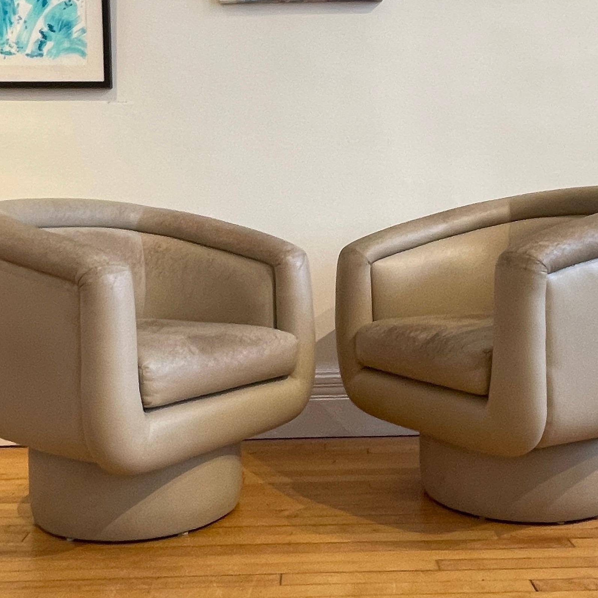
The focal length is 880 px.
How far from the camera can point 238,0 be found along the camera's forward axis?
116 inches

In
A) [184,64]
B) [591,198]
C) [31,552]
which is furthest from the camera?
[184,64]

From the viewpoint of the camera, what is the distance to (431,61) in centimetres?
301

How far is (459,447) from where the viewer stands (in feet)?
7.29

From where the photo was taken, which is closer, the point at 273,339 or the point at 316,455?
the point at 273,339

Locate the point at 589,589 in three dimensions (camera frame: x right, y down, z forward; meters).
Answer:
(0.60, 0.60, 1.82)

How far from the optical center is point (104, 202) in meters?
2.65

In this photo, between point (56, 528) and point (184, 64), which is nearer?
point (56, 528)

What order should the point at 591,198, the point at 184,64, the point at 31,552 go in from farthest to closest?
the point at 184,64 → the point at 591,198 → the point at 31,552

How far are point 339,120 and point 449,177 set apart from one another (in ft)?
1.43

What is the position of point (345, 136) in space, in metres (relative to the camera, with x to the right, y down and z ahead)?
(0.16, -0.57, 3.04)

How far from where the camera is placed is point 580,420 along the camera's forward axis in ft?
6.62

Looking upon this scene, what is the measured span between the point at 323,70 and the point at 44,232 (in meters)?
1.34

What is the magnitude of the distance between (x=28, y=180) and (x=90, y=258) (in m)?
1.24

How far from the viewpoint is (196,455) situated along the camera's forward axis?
6.93 feet

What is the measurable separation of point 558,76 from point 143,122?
1454mm

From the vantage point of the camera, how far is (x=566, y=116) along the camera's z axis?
3046 mm

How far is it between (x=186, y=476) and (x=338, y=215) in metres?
1.24

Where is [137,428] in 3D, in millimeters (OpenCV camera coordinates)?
(-349, 280, 1922)

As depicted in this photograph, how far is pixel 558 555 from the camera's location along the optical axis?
200 centimetres

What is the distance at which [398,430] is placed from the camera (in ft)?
10.2

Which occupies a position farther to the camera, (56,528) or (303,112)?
(303,112)

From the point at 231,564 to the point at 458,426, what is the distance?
2.01ft
